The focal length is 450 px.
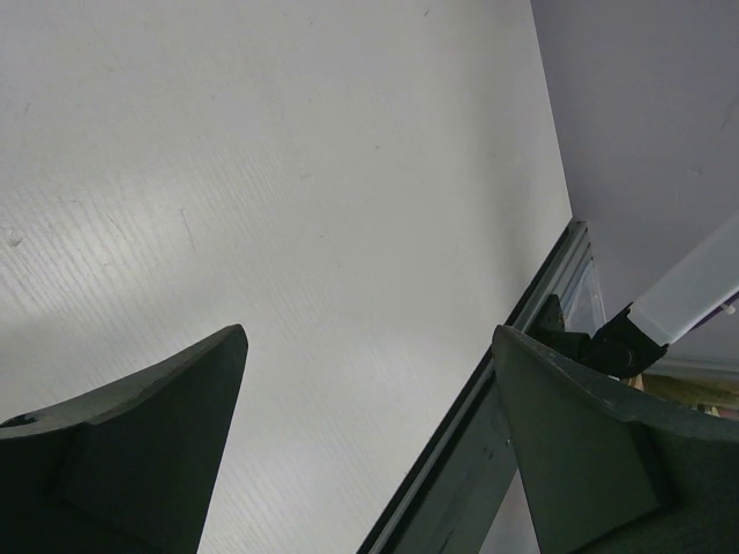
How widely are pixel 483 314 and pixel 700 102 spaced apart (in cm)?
43.5

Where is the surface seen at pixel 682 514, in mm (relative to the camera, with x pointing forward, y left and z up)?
(60, -42, -31)

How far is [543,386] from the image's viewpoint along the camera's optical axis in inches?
4.22

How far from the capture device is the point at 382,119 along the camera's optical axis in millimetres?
373

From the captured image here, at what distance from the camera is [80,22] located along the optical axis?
20.8cm

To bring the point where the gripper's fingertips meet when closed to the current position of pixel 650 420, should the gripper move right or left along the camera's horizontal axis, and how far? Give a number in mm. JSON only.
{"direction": "right", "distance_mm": 47}

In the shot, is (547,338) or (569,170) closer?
(547,338)

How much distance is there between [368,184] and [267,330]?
0.480 ft

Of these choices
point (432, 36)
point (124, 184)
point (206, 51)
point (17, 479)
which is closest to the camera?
point (17, 479)

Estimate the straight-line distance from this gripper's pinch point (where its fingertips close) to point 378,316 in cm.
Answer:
22.1

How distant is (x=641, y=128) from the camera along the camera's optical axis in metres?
0.656

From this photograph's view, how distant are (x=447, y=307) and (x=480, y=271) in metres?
0.079

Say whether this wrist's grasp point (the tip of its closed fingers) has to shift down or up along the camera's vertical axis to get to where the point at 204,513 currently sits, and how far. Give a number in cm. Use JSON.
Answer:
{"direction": "down", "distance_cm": 4.2}

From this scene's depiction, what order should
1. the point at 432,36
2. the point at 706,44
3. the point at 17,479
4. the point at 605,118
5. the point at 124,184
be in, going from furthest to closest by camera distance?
the point at 605,118 > the point at 706,44 > the point at 432,36 > the point at 124,184 > the point at 17,479

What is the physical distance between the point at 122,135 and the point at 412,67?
0.891ft

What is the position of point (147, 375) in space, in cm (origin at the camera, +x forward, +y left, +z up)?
(9.9, 5.0, -2.0)

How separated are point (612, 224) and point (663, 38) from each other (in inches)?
11.00

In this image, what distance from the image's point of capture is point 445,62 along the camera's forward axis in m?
0.446

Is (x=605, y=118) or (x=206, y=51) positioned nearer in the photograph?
(x=206, y=51)

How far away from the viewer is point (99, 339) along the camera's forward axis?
0.215 metres

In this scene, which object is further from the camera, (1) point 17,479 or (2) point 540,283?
(2) point 540,283

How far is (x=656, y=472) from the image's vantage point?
65 mm

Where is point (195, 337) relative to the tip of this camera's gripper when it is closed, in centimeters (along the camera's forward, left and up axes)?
(10.2, 9.7, -1.3)

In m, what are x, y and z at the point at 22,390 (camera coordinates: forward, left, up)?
(0.192, 0.150, -0.046)

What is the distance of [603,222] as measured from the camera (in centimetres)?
76.2

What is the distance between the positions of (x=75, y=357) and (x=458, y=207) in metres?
0.362

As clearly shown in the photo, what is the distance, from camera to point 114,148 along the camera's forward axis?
220mm
